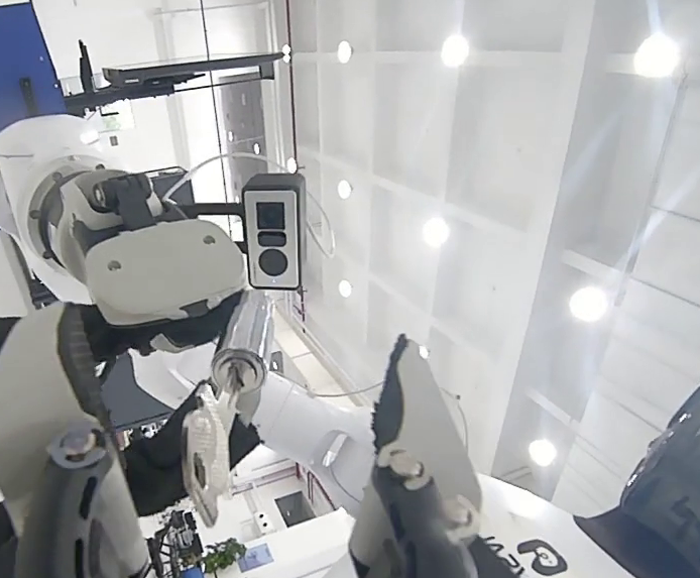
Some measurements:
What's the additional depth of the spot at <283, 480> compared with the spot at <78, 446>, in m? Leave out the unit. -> 6.10
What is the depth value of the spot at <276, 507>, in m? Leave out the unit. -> 5.94
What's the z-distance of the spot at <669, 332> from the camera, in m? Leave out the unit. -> 3.58
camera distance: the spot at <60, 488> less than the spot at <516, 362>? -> yes
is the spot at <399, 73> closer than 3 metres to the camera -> no
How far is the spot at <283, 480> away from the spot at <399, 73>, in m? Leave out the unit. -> 4.96
